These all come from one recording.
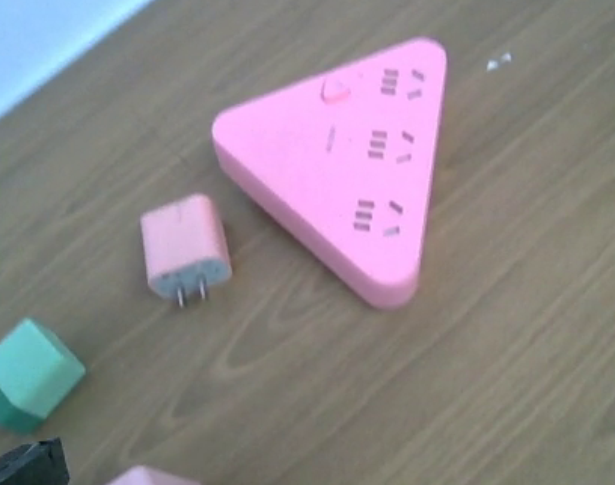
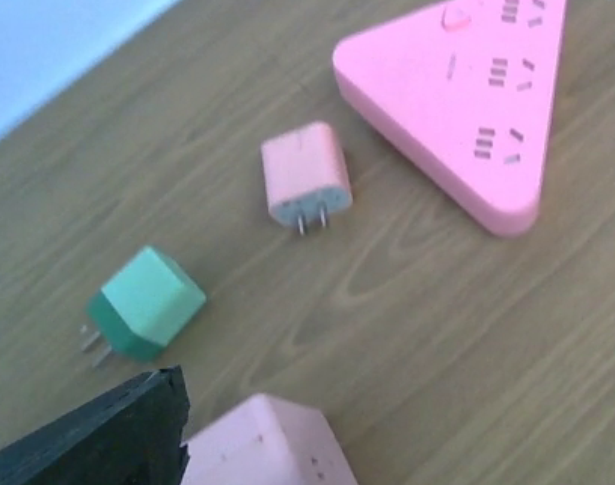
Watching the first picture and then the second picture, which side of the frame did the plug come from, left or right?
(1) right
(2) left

2

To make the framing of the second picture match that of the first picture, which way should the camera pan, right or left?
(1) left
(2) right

2

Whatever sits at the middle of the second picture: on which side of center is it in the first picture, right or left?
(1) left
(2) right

1

